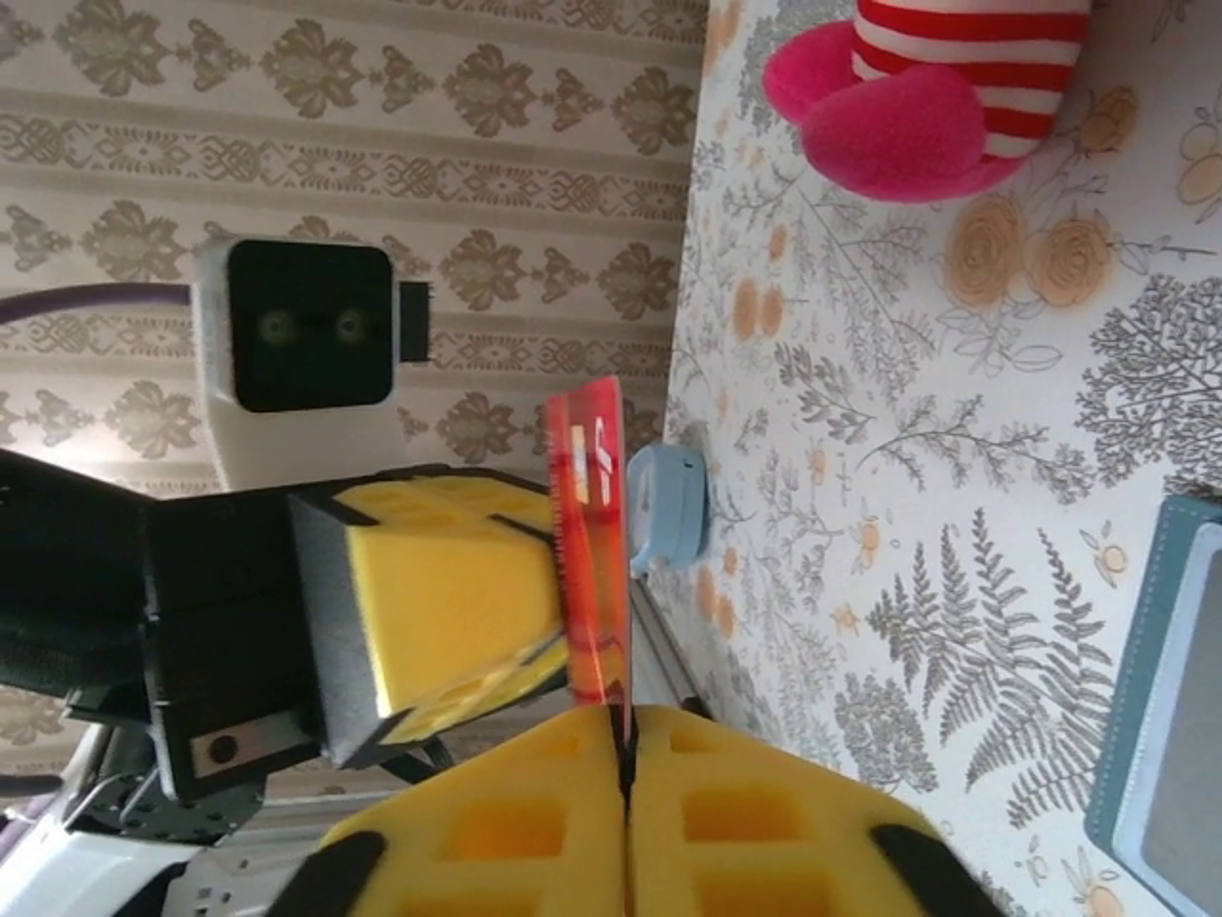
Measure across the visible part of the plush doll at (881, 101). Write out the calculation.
Physical size: about 9.8 cm
Edge pixels: (770, 101), (1060, 101)
Size in pixels = 1060 - 770 = 290 px
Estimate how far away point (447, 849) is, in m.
0.061
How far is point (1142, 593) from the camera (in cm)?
19.6
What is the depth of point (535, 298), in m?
0.651
